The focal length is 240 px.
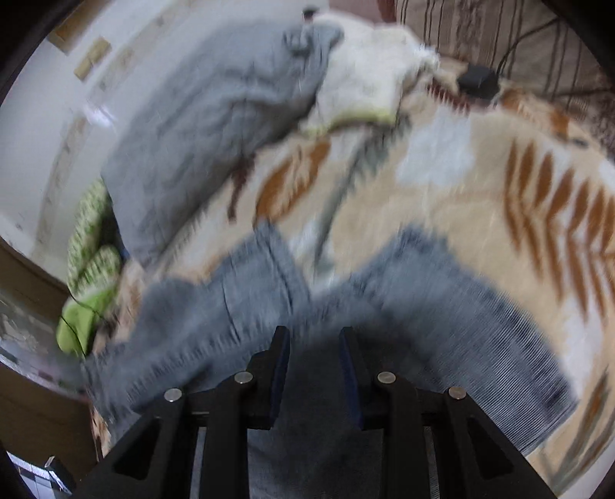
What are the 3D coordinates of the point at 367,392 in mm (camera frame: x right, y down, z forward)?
(19, 42, 72)

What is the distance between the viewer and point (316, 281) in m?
0.195

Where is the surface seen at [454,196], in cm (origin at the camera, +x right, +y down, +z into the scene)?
(11.4, -5.9, 15.7)

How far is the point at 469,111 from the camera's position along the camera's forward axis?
158 mm

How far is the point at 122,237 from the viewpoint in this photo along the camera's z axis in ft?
1.408

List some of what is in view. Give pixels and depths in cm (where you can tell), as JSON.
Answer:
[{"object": "striped sofa", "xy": [499, 30]}, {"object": "cream pillow", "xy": [368, 84], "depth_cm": 23.1}, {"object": "black charger", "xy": [479, 82]}, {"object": "jeans", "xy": [480, 326], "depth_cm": 10.7}]

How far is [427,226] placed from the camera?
16.3 cm

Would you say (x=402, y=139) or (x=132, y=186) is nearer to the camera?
(x=402, y=139)

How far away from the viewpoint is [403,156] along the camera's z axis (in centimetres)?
20.7

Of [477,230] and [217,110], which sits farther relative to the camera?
[217,110]

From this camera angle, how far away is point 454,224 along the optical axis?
149 millimetres

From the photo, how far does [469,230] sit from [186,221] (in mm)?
480

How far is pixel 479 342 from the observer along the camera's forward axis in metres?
0.102

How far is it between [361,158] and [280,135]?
0.707 ft

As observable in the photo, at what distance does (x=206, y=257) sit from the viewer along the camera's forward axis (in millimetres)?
329

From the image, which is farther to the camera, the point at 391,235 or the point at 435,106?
the point at 435,106

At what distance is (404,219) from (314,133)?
0.243 m

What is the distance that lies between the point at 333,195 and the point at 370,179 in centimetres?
4.4
